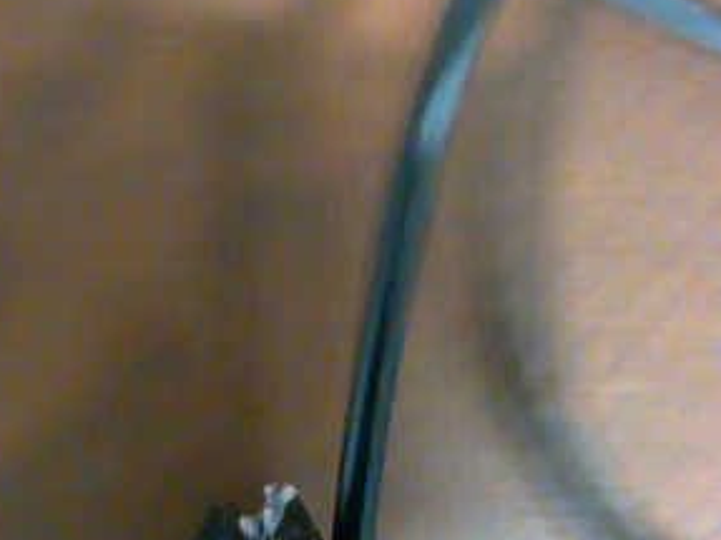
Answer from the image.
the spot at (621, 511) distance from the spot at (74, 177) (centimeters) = 8.0
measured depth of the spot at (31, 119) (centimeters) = 9.7
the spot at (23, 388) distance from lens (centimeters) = 9.5
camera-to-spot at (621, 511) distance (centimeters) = 10.7
